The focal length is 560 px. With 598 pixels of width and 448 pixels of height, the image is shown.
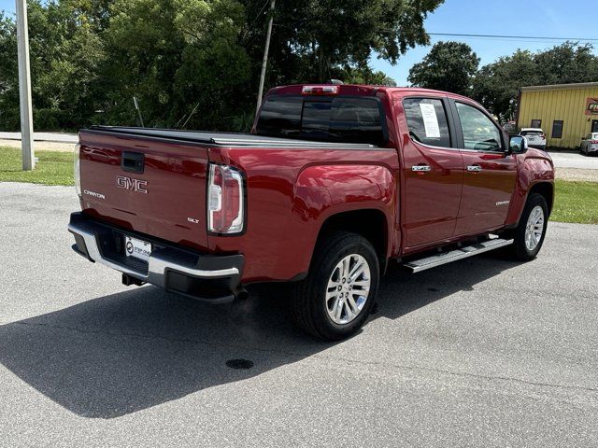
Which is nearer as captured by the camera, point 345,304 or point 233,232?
point 233,232

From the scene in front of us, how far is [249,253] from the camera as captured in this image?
3498 millimetres

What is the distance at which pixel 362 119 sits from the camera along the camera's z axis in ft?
15.7

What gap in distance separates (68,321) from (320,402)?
7.31ft

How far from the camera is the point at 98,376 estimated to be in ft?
11.5

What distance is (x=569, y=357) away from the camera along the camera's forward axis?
13.4 ft

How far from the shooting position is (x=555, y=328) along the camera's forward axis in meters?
4.65

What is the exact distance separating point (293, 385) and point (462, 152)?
2.89m

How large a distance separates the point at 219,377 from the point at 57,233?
4.64 metres

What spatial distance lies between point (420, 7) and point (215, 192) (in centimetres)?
2986

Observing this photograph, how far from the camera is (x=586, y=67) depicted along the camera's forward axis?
6066 cm

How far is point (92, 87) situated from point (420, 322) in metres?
43.5

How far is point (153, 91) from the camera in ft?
110

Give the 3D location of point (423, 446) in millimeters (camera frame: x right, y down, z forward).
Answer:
(640, 1144, 2895)

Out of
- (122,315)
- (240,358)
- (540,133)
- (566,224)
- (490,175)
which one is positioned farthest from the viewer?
(540,133)

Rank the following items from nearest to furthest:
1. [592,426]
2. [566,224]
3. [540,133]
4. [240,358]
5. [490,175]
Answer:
[592,426]
[240,358]
[490,175]
[566,224]
[540,133]

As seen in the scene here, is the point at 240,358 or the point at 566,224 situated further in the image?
the point at 566,224

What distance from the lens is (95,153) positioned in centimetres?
419

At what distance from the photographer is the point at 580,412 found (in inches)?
130

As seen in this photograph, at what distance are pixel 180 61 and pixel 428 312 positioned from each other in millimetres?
30536

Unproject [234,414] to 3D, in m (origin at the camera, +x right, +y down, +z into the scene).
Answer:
(-0.36, 1.06, 3.14)

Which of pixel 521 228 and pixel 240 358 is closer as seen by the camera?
pixel 240 358

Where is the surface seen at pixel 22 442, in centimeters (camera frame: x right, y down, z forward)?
(-136, 108, 278)
